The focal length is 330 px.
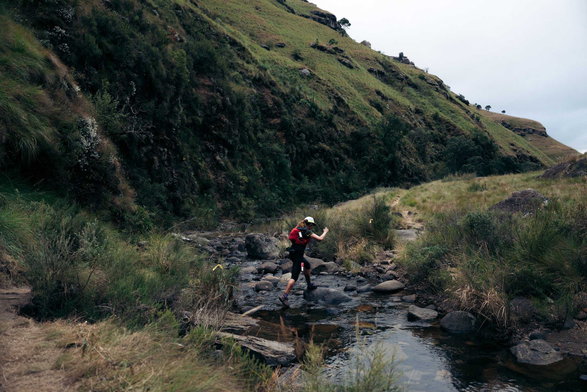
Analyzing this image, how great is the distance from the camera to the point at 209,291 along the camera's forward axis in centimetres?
646

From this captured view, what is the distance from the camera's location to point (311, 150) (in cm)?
3762

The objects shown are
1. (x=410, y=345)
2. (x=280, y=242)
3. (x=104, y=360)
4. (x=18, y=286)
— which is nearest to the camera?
(x=104, y=360)

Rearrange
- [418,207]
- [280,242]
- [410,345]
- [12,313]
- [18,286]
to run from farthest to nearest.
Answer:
[418,207] → [280,242] → [410,345] → [18,286] → [12,313]

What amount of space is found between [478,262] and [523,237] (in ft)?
3.48

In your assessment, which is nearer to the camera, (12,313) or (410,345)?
(12,313)

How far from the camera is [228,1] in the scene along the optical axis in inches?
2434

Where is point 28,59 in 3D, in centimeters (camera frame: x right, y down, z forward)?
(-766, -394, 957)

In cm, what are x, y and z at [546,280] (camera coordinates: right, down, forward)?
(450, 150, 589)

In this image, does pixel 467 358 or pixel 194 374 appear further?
pixel 467 358

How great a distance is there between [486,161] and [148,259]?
2054 inches

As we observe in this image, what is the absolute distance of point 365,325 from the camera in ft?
20.5

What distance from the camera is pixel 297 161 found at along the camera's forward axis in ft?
116

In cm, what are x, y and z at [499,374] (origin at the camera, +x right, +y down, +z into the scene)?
(277, 239, 445)

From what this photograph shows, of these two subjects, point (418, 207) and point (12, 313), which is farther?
point (418, 207)

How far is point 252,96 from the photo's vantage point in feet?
109

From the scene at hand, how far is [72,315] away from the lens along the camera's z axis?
3803 mm

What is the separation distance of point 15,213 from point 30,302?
266cm

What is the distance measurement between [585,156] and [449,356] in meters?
16.5

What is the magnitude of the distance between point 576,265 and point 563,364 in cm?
201

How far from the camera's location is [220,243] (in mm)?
15234

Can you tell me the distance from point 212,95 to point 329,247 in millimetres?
18507

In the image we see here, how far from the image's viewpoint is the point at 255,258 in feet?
42.5
